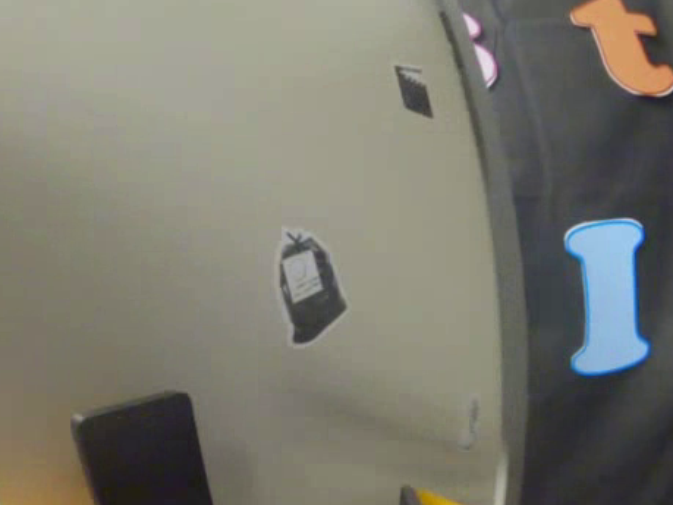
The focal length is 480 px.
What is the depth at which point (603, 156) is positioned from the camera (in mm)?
715

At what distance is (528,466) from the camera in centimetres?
74.7

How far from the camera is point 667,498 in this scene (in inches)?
26.43

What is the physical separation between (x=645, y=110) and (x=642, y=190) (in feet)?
0.549

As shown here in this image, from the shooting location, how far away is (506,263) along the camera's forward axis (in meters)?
0.324

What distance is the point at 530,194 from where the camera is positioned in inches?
29.47

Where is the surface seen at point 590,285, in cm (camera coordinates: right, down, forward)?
(42.5, 5.1, 72.4)

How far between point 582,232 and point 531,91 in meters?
0.286

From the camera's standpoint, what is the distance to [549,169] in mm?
740

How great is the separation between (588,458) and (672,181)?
0.585 m

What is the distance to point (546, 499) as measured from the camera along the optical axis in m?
0.738

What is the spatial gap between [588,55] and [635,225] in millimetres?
355

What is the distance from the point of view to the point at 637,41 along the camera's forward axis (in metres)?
0.679

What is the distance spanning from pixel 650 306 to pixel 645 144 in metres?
0.316

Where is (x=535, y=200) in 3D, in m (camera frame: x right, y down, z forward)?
(0.329, -0.105, 0.746)

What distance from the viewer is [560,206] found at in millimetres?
736

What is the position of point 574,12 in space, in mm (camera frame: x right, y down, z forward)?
(451, -528, 714)

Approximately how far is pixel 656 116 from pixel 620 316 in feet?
1.342
